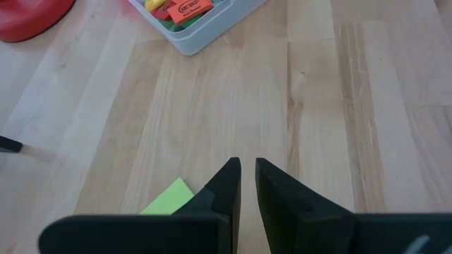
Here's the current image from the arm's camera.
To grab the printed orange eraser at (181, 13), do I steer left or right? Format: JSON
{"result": "left"}
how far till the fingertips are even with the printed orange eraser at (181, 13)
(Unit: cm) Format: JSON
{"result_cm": 18.5}
